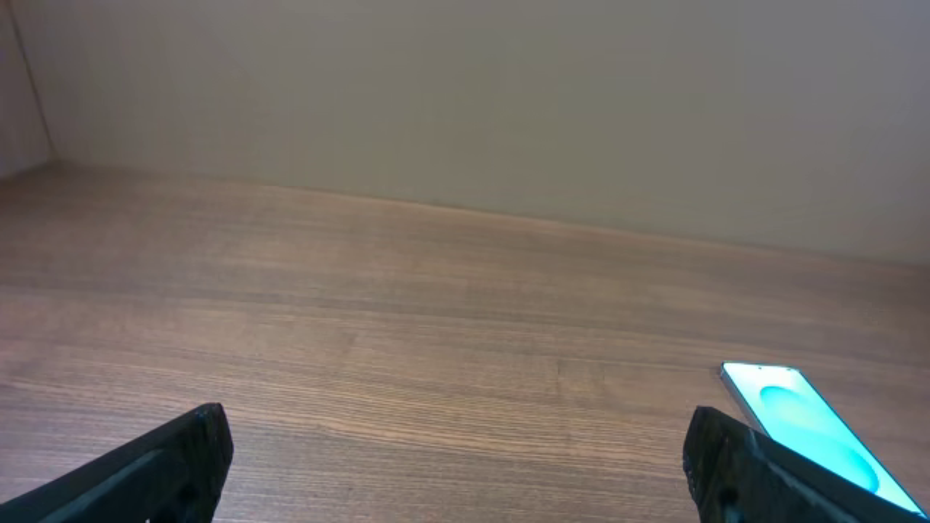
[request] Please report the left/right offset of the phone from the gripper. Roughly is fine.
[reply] 24 centimeters right, roughly.
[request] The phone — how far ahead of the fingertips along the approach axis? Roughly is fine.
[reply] That'd be 19 centimeters.
